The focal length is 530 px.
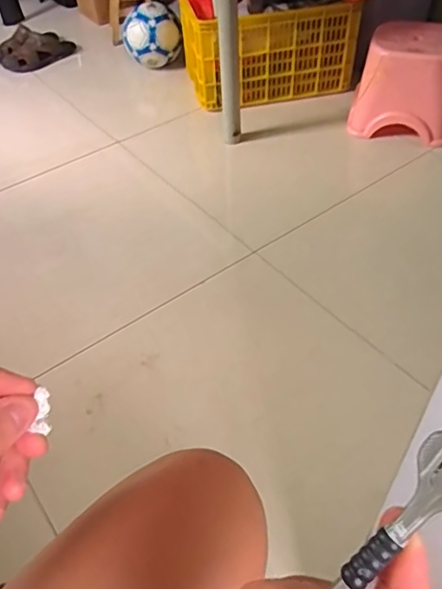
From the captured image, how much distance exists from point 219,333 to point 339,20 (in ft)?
3.330

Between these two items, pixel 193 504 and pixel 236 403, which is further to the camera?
pixel 236 403

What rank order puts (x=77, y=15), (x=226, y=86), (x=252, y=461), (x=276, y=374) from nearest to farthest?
(x=252, y=461) < (x=276, y=374) < (x=226, y=86) < (x=77, y=15)

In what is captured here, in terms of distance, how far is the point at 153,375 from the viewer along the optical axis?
0.927 metres

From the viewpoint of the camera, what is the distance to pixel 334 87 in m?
1.590

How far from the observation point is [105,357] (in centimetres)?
94.5

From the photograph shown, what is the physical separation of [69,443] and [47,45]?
61.00 inches

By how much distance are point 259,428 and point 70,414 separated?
0.308 meters

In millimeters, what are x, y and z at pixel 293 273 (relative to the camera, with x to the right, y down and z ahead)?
(161, -48, 1177)

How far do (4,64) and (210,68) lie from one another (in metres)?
0.808

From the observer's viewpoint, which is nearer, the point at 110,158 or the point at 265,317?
the point at 265,317

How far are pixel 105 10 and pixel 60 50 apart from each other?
316mm

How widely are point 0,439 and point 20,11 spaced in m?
2.574

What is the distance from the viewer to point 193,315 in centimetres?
100.7

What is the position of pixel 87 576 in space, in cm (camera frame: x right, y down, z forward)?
(-7.4, 15.7, 30.0)

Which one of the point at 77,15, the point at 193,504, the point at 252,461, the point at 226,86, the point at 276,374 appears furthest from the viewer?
the point at 77,15

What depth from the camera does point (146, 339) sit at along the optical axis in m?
0.965

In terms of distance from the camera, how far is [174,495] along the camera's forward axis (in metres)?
0.315

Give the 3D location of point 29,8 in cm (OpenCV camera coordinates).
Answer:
(-85.5, -128.1, 230.1)

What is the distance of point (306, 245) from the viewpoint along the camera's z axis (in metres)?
1.186

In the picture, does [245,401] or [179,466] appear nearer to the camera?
[179,466]

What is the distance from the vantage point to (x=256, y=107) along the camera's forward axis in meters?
1.578

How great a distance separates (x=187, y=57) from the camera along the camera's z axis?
5.398 feet
